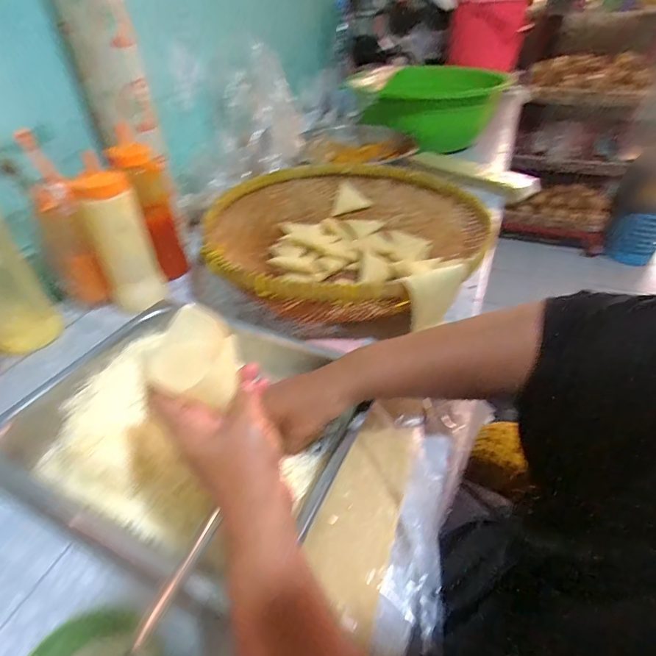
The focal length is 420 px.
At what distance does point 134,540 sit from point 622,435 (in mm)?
420

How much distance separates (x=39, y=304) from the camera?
579mm

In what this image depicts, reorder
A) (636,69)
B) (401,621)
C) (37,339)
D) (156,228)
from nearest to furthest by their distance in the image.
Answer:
(401,621)
(37,339)
(156,228)
(636,69)

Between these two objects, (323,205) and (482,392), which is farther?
(323,205)

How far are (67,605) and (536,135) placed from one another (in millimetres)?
2033

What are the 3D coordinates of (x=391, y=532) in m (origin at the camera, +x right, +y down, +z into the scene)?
(0.054, 0.172, 0.354)

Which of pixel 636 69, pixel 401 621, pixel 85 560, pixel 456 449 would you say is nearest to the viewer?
pixel 401 621

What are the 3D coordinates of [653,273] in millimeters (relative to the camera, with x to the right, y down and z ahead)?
(1543, -256, 1990)

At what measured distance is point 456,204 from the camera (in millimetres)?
702

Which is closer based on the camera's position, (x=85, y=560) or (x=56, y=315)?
(x=85, y=560)

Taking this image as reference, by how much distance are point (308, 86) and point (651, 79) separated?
4.142 feet

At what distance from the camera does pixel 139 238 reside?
23.06 inches

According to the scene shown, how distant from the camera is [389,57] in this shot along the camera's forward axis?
1511 mm

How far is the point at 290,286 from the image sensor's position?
0.49 m

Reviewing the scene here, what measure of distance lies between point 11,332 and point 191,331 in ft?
1.31

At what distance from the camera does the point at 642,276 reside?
199.3 cm

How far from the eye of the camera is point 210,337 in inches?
12.32

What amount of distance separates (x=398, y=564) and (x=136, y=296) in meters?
0.51

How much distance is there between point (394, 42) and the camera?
144.1 centimetres

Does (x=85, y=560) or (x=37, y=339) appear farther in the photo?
(x=37, y=339)

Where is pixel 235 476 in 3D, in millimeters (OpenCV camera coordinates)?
(-55, 89, 252)

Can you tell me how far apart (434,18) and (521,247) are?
1.11 m

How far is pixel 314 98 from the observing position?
1.29m
